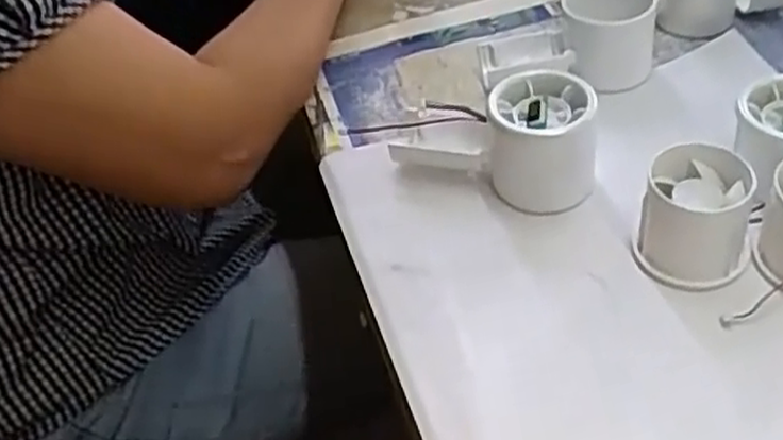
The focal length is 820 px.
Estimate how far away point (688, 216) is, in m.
0.384
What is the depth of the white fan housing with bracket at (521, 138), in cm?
45.5
